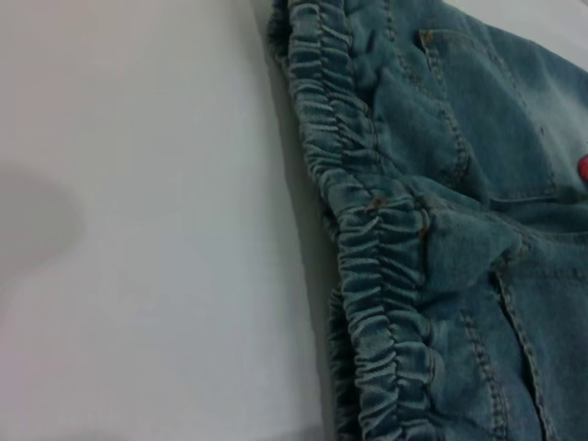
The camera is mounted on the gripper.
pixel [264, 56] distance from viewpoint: 298 mm
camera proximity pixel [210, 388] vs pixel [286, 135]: Pixel [210, 388]
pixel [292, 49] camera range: 289 mm
